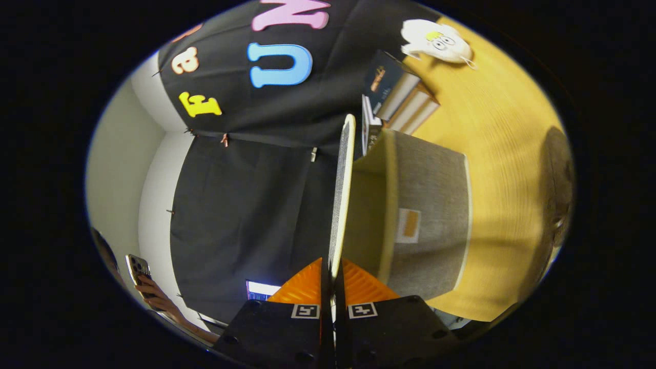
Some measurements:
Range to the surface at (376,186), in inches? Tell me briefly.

The depth is 14 inches.

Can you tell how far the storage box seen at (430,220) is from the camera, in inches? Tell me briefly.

Its depth is about 6 inches.

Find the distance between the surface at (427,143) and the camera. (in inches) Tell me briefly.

7 inches, roughly.

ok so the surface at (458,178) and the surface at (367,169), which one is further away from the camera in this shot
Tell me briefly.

The surface at (367,169) is the farther one.

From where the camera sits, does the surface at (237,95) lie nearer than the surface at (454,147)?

no

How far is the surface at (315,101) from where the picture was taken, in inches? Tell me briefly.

It's 28 inches away.

